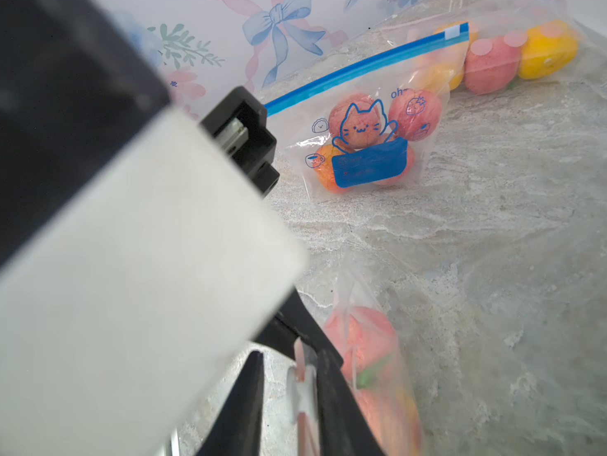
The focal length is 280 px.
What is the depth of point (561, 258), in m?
0.30
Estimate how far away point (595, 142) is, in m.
0.34
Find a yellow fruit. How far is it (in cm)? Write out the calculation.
Location: (550, 49)
Endpoints: (536, 27), (553, 72)
Apparent size = sqrt((553 - 536)**2 + (72 - 27)**2) = 48 px
Actual size ~ 5.9 cm
Distance from the camera = focal length * actual size / apparent size = 280 * 5.9 / 48 = 34.4 cm
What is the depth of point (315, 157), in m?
0.36
